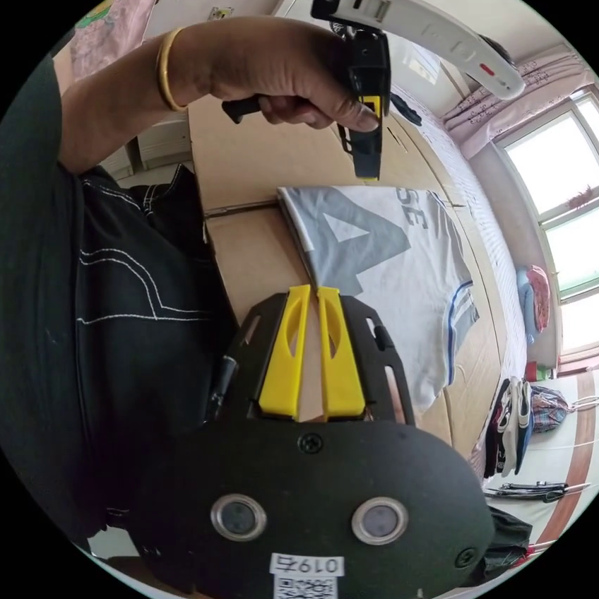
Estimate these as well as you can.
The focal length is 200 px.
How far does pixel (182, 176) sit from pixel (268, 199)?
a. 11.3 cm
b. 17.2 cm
b. 17.2 cm
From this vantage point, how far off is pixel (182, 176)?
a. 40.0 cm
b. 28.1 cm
b. 28.1 cm
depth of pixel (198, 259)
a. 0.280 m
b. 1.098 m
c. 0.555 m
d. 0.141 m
a. 0.280 m
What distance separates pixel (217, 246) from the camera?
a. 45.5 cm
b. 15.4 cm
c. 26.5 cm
c. 26.5 cm
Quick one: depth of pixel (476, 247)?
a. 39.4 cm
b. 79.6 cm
b. 79.6 cm
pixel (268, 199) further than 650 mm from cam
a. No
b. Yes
a. No
